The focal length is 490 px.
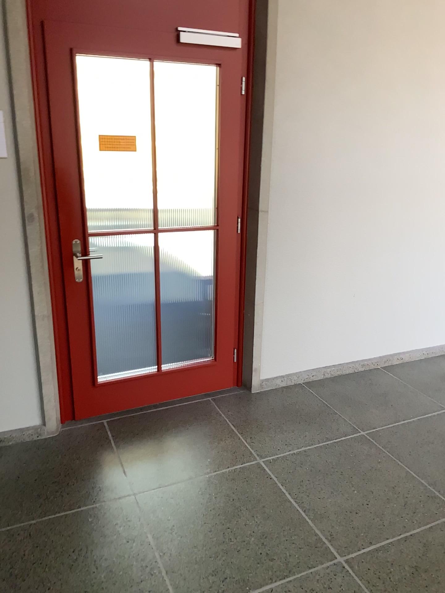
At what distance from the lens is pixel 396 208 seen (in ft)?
11.1

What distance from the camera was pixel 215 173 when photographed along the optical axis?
2846 mm

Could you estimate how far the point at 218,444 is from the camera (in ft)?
8.89

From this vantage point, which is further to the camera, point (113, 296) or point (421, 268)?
point (421, 268)

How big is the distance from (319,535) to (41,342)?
165 cm

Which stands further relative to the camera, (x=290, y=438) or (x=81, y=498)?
(x=290, y=438)

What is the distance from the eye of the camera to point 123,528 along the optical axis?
6.93ft

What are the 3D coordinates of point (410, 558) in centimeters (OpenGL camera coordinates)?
(76, -109, -200)

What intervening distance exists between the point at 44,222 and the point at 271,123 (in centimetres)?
137

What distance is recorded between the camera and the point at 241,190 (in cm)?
292

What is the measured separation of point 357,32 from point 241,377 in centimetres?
223

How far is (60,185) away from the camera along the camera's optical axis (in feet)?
8.28

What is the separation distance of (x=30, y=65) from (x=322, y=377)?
2.60m

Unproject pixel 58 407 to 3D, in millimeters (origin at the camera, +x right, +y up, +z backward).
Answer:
(-922, -664, -2783)

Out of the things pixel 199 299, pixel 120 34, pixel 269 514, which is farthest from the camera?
pixel 199 299

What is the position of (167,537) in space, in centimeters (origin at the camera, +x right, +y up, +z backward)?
(-23, -104, -207)

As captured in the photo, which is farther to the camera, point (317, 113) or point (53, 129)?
point (317, 113)

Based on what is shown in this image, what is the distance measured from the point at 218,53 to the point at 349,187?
3.85 ft

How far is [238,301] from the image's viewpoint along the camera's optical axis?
3.13 m

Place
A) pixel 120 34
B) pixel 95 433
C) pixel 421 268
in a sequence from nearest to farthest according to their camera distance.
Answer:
pixel 120 34
pixel 95 433
pixel 421 268

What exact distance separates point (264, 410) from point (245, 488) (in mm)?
753

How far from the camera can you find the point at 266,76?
8.93 feet

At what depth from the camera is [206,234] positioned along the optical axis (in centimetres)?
292
